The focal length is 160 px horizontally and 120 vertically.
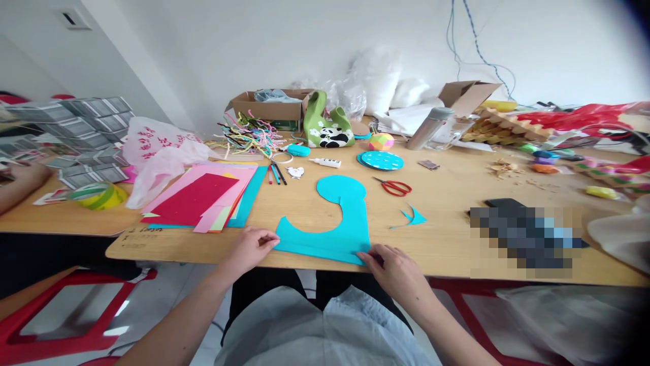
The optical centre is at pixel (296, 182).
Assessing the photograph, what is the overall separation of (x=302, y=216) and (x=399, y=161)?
0.46m

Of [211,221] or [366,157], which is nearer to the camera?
[211,221]

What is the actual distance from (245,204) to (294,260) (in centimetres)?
22.4

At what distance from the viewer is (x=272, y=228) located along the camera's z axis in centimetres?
38.4

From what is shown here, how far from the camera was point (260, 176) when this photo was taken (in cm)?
54.0

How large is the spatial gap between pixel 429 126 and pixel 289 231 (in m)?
0.71

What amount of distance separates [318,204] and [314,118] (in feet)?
1.60

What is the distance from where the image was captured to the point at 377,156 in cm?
61.2

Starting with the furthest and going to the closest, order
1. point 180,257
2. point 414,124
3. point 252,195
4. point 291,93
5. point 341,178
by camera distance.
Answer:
point 291,93 → point 414,124 → point 341,178 → point 252,195 → point 180,257

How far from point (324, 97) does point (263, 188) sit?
55.3 cm

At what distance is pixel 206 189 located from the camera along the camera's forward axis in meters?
0.49

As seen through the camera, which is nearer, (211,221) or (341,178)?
(211,221)

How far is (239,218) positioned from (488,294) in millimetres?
1067

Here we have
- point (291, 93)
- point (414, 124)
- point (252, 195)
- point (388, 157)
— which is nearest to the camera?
point (252, 195)

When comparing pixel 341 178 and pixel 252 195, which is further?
pixel 341 178

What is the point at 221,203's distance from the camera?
440 millimetres

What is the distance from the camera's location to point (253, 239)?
0.969ft

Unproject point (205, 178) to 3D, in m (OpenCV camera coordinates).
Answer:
(-0.306, -0.019, 0.533)

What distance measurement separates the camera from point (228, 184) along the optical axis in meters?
0.50

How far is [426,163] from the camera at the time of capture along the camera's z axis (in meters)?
0.59

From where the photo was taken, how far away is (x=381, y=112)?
3.177ft

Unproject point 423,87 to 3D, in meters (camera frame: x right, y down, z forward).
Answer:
(0.700, -0.697, 0.879)

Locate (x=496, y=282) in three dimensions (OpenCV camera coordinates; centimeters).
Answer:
(77.0, 51.2, 61.3)
